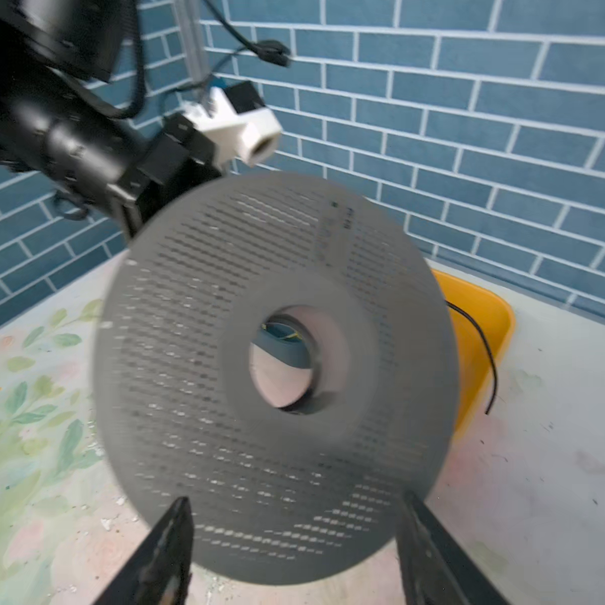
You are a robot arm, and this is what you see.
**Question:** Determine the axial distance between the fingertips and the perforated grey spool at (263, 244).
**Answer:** Around 4.6 inches forward.

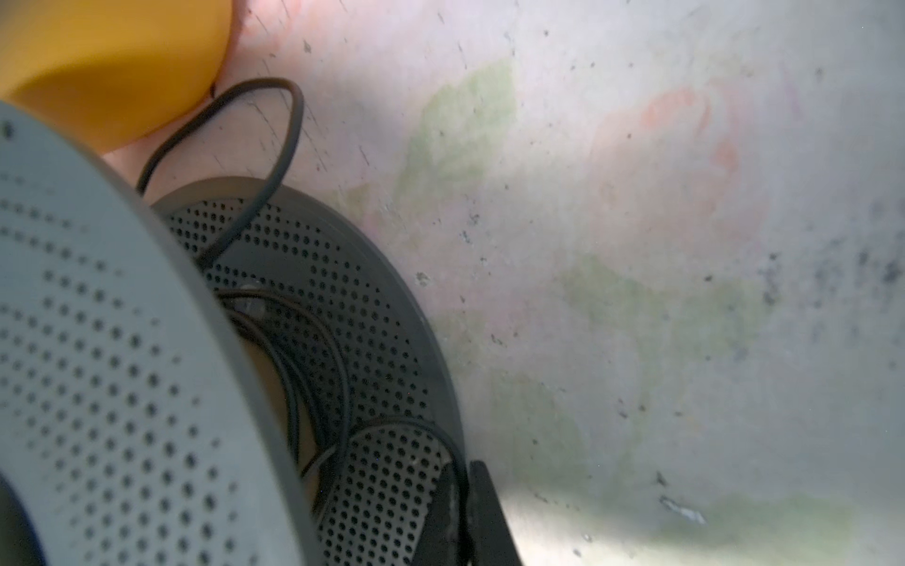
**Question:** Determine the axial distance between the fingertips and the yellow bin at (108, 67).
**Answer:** Around 2.0 inches forward.

